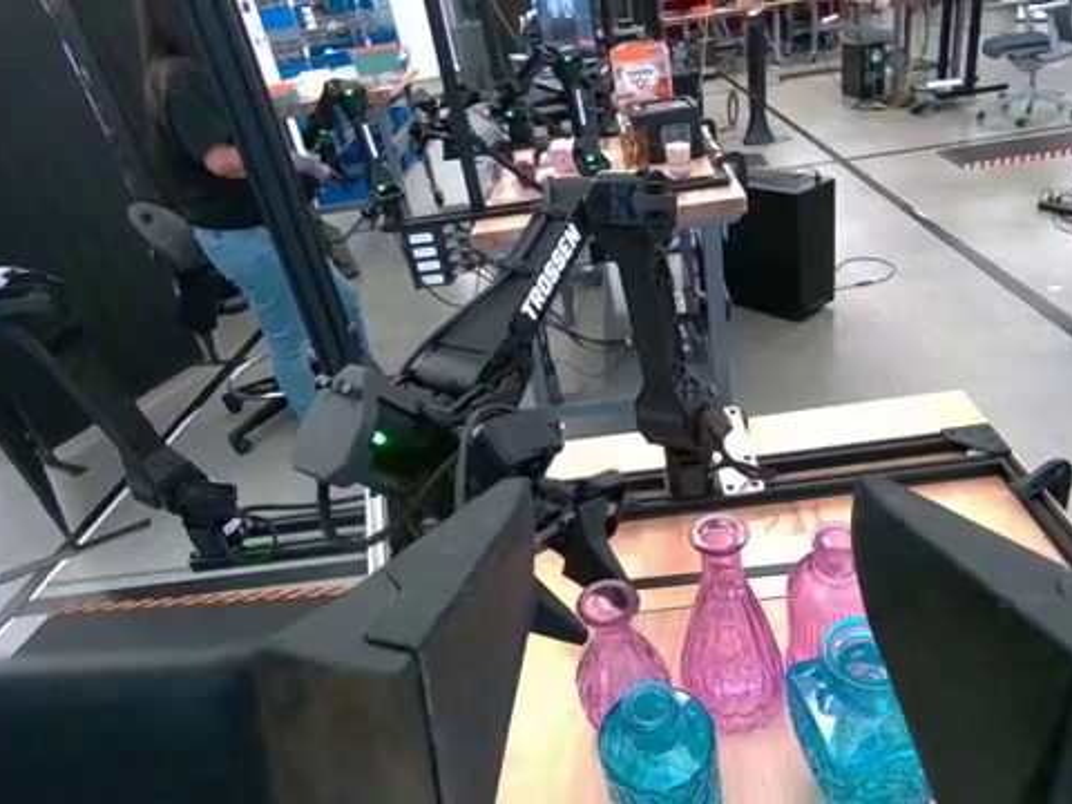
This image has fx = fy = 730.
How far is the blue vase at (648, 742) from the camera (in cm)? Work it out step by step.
Physical size ≈ 6.3 cm
Edges: (599, 742), (715, 742)
Apparent size = 715 − 599 = 116 px
Distance = focal length × physical size / apparent size = 730 × 6.3 / 116 = 39.6 cm
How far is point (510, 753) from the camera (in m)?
0.640
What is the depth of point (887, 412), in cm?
98.4
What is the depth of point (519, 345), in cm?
54.6
